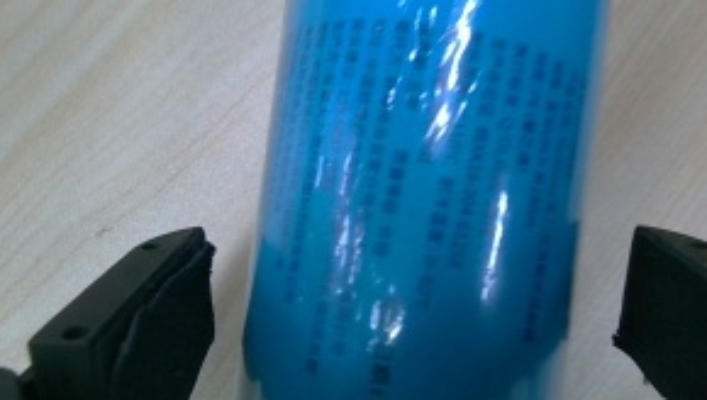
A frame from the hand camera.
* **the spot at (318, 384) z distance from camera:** 7 cm
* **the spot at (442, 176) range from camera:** 7 cm
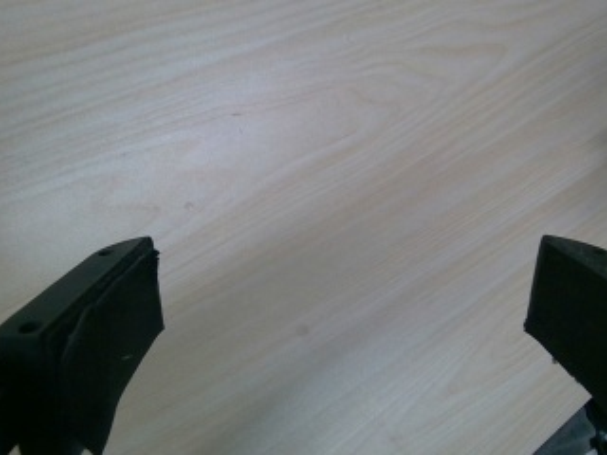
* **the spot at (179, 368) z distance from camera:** 19 cm
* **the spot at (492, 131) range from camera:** 26 cm
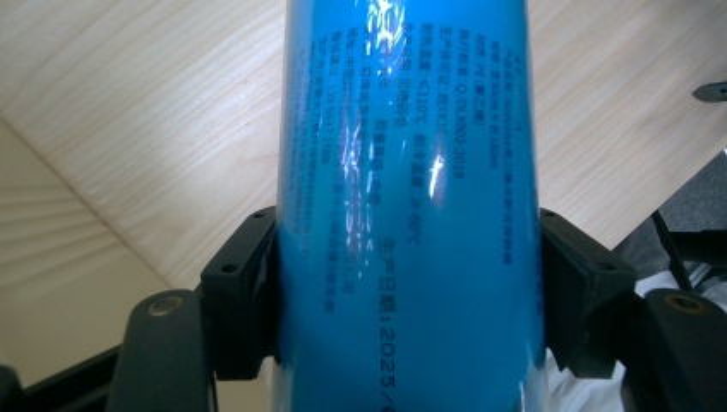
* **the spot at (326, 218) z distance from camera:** 7 cm
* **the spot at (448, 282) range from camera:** 6 cm
